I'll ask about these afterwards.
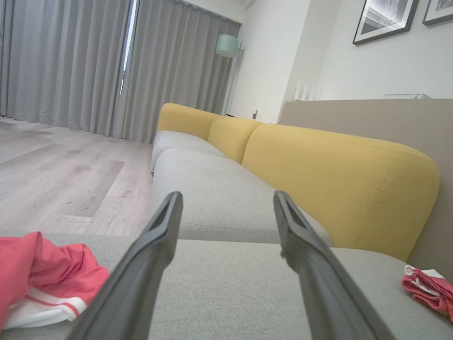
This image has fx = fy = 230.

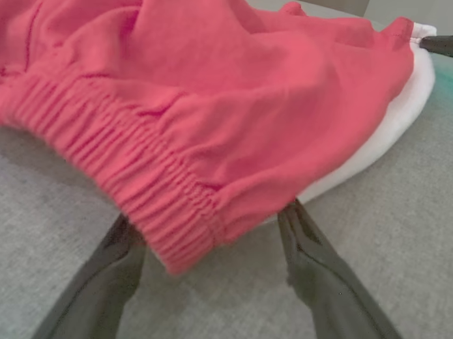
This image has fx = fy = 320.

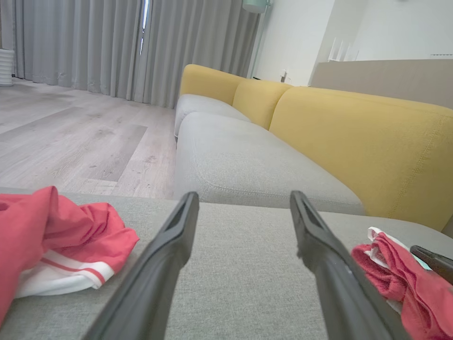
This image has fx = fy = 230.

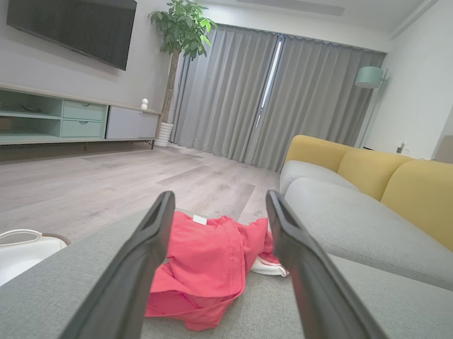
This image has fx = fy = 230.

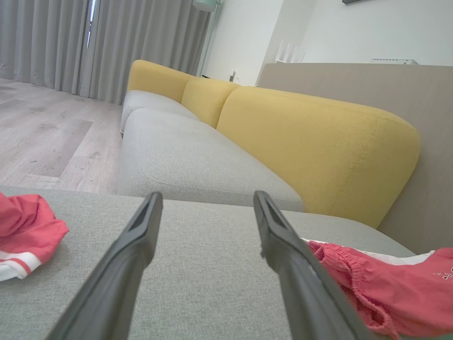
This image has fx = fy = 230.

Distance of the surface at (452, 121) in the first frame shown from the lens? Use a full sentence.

The camera is separated from the surface at (452, 121) in the first frame shown by 0.80 m.

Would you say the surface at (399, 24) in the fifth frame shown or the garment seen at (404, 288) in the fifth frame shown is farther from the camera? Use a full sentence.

From the camera's viewpoint, the farther of the surface at (399, 24) in the fifth frame shown and the garment seen at (404, 288) in the fifth frame shown is the surface at (399, 24) in the fifth frame shown.

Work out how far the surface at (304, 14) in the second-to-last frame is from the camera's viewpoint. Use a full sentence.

Seen from the camera, the surface at (304, 14) in the second-to-last frame lies at a depth of 3.31 m.

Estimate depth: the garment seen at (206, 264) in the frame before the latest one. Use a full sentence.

The camera is separated from the garment seen at (206, 264) in the frame before the latest one by 0.31 m.

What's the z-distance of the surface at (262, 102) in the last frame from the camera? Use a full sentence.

From the lens, the surface at (262, 102) in the last frame is about 1.23 m away.

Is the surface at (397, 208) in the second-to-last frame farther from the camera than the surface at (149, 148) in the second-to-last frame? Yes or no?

No

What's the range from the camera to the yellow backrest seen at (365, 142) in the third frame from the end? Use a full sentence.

The yellow backrest seen at (365, 142) in the third frame from the end lies at roughly 0.80 m from the camera.

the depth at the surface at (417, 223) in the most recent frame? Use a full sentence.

In camera coordinates, the surface at (417, 223) in the most recent frame has a depth of 0.82 m.

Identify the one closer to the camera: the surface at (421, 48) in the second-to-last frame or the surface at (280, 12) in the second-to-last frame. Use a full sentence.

Between the surface at (421, 48) in the second-to-last frame and the surface at (280, 12) in the second-to-last frame, the one closer to the camera is the surface at (421, 48) in the second-to-last frame.

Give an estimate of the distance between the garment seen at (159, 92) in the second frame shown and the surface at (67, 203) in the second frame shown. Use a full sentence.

The distance from the garment seen at (159, 92) in the second frame shown to the surface at (67, 203) in the second frame shown is 0.06 m.

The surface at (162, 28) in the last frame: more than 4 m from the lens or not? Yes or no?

No

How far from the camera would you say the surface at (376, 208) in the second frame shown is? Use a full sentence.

The surface at (376, 208) in the second frame shown sits 0.14 m from the camera.

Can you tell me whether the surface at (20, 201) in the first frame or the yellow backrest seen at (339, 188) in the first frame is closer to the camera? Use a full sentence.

Of the surface at (20, 201) in the first frame and the yellow backrest seen at (339, 188) in the first frame, the one in front from the camera's view is the yellow backrest seen at (339, 188) in the first frame.

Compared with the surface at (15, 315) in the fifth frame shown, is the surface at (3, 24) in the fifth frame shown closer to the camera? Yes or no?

No

